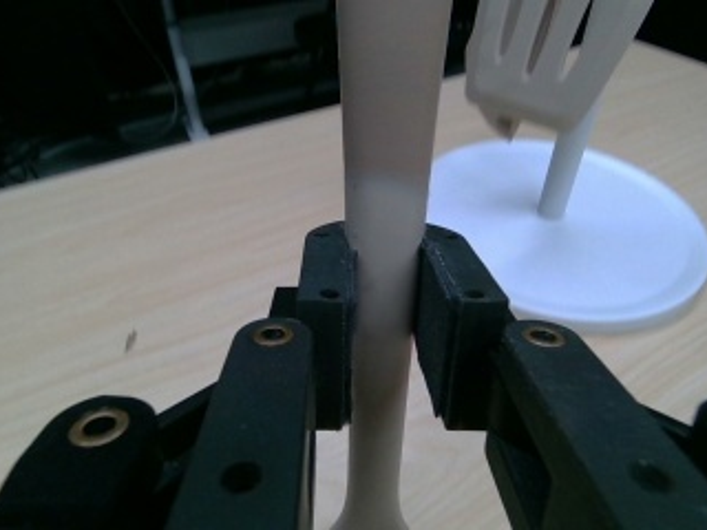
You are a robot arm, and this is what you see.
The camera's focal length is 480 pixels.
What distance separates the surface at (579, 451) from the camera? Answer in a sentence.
In camera coordinates, the surface at (579, 451) has a depth of 5.4 centimeters.
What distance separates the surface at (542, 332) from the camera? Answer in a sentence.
In camera coordinates, the surface at (542, 332) has a depth of 7.8 centimeters.
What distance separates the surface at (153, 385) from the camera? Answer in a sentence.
In camera coordinates, the surface at (153, 385) has a depth of 26.5 centimeters.
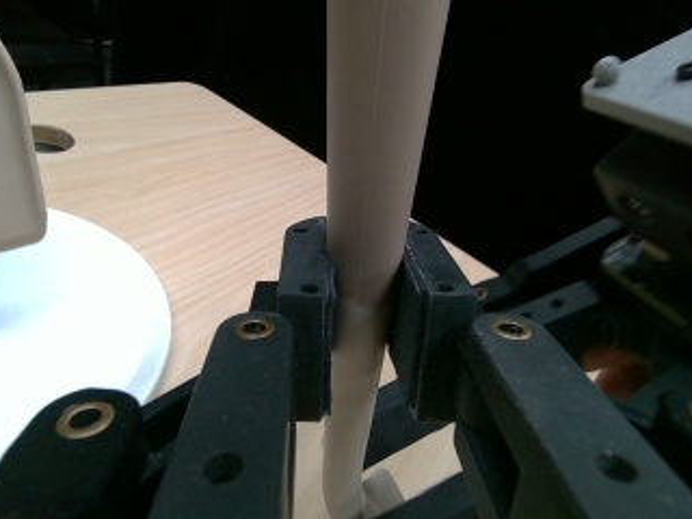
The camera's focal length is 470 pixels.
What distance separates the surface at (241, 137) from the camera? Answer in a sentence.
In camera coordinates, the surface at (241, 137) has a depth of 52.7 centimeters.
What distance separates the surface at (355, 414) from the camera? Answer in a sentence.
In camera coordinates, the surface at (355, 414) has a depth of 11.8 centimeters.
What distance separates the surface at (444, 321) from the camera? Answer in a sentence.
In camera coordinates, the surface at (444, 321) has a depth of 8.2 centimeters.
